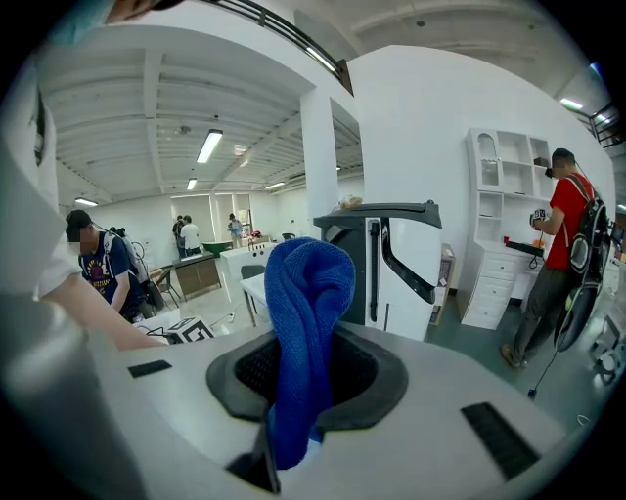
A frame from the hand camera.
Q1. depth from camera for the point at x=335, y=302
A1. 3.6 inches

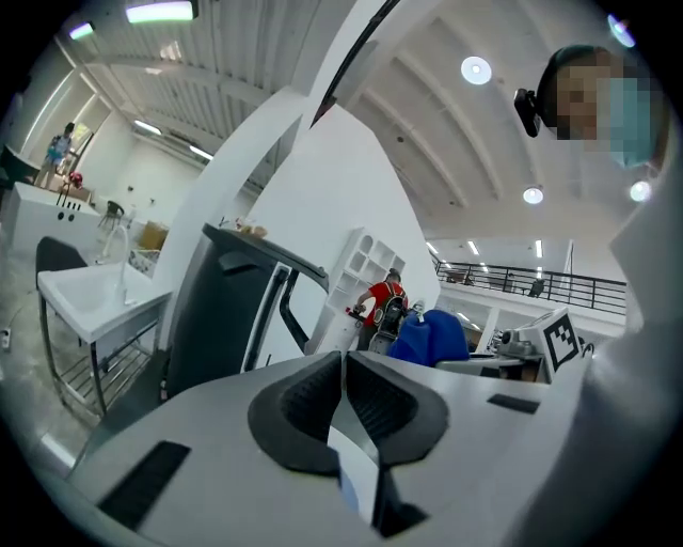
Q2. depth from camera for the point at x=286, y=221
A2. 75.6 inches

